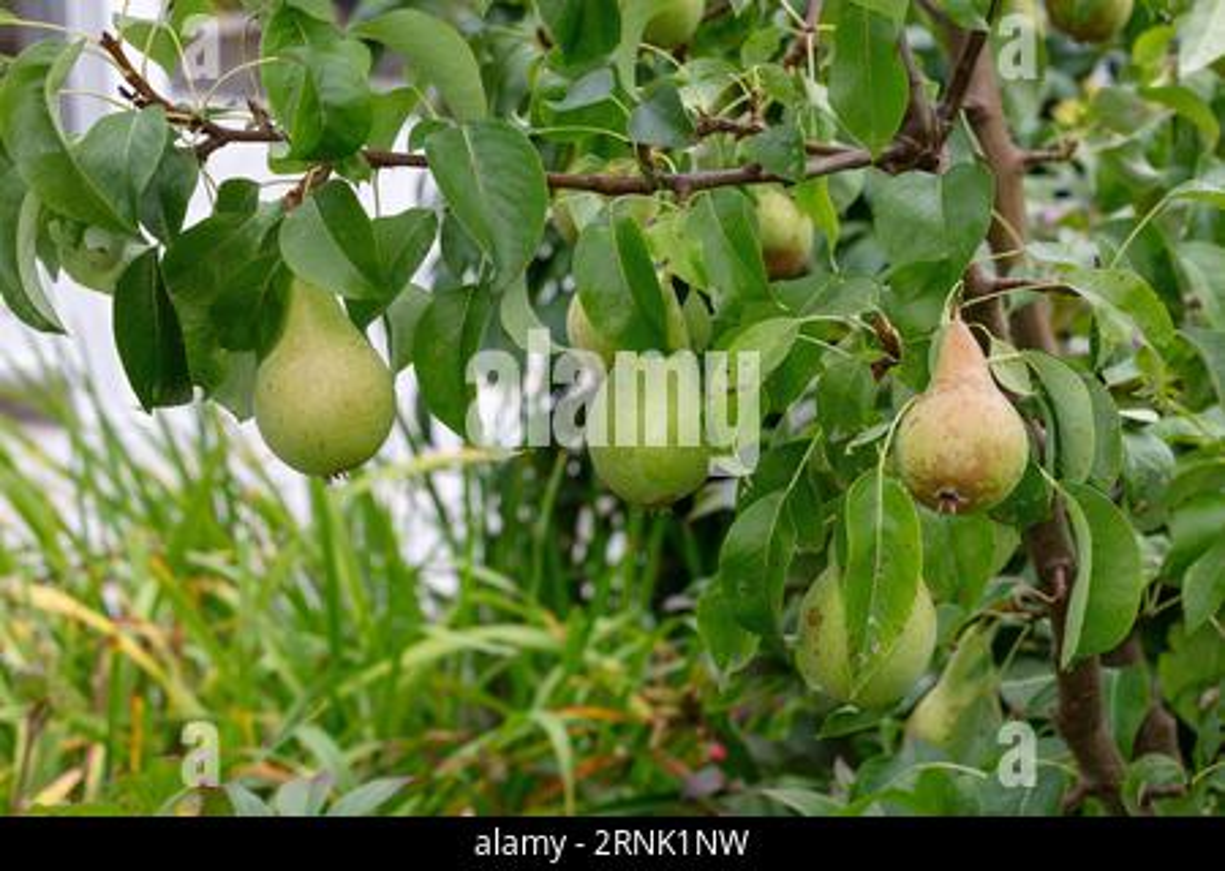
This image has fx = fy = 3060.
real distance the ripe pear located at x=322, y=390 to the green leaf located at x=880, y=564 = 0.3 meters
the brown pear located at x=962, y=434 camera depth = 1.4 meters
the ripe pear located at x=322, y=390 distance to camera = 1.5 meters
